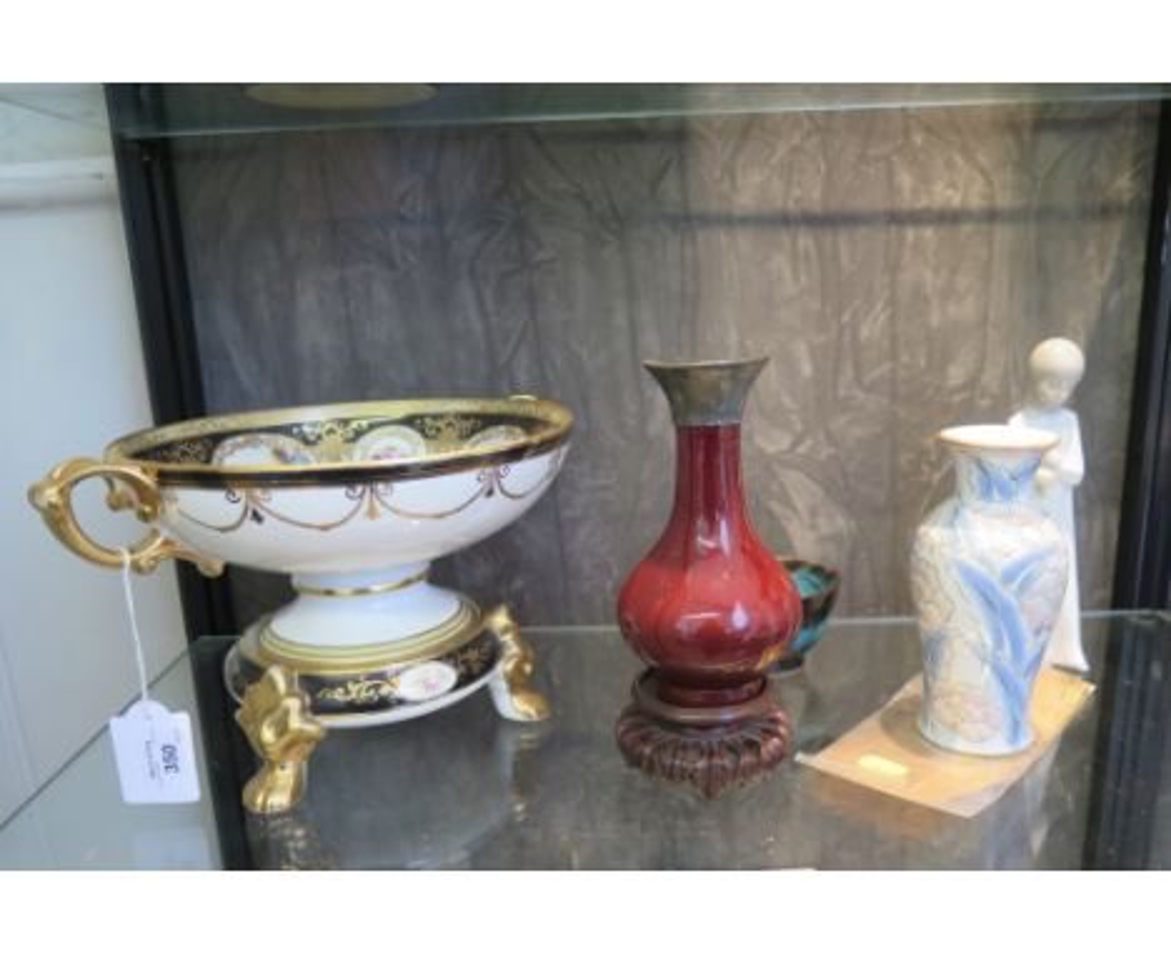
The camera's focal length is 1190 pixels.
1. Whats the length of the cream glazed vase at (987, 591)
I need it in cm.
Physically, the cream glazed vase at (987, 591) is about 18.3 centimetres in length.
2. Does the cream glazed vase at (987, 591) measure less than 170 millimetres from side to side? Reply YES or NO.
YES
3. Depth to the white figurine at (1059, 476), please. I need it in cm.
Seen from the camera, the white figurine at (1059, 476) lies at a depth of 76.1 centimetres.
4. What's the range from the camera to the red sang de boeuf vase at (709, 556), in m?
In this image, the depth of the red sang de boeuf vase at (709, 556) is roughly 0.669 metres.
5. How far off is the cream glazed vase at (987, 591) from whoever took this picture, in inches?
The estimated depth of the cream glazed vase at (987, 591) from the camera is 26.1 inches.
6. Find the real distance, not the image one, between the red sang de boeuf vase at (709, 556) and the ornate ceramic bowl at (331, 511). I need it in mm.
Measured point to point, the red sang de boeuf vase at (709, 556) and the ornate ceramic bowl at (331, 511) are 209 millimetres apart.
